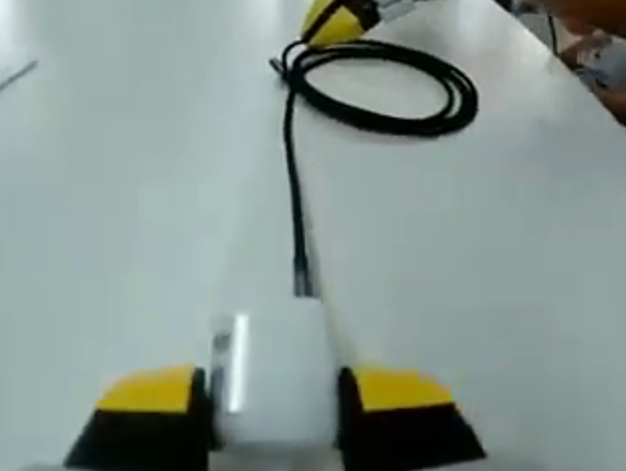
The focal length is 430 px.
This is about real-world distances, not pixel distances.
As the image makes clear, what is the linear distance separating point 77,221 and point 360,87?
0.733ft

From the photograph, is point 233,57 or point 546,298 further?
point 233,57

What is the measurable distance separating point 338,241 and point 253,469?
0.358 feet

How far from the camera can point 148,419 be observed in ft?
0.28

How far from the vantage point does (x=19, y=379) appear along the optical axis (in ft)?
0.43

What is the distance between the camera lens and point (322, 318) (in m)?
0.12

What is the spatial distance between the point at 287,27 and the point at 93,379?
1.285 ft

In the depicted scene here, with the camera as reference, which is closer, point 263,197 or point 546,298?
point 546,298

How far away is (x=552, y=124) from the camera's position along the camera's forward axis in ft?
0.96

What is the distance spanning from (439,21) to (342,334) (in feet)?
1.48

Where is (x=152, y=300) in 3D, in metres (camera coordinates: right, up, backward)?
(-0.065, -0.028, -0.166)

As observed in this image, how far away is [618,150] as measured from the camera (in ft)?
0.91

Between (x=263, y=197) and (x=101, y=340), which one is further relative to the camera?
(x=263, y=197)

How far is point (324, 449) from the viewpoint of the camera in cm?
9.4

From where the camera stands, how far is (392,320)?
16.8cm

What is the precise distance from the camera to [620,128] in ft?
1.00

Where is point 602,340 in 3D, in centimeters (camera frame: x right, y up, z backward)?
(13.3, -5.3, -15.9)

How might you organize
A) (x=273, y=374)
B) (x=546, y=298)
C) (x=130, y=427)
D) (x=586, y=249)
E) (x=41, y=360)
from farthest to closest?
1. (x=586, y=249)
2. (x=546, y=298)
3. (x=41, y=360)
4. (x=273, y=374)
5. (x=130, y=427)

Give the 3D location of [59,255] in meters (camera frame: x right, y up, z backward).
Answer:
(-0.119, -0.013, -0.176)

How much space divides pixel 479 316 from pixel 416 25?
0.39 meters

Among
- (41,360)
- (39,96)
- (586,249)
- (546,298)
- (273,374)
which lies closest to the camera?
(273,374)

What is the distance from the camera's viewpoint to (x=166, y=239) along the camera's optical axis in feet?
0.63

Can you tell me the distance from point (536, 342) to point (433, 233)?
7.5cm
